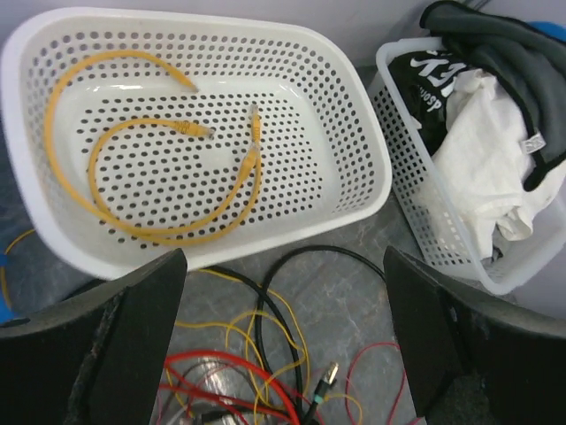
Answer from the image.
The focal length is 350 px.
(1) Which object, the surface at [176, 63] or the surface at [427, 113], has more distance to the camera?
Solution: That would be the surface at [427, 113].
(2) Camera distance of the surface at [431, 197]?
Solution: Approximately 451 mm.
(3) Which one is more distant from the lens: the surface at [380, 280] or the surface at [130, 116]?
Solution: the surface at [380, 280]
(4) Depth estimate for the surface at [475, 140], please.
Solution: Around 430 mm.
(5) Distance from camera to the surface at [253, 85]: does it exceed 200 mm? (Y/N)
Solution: Y.
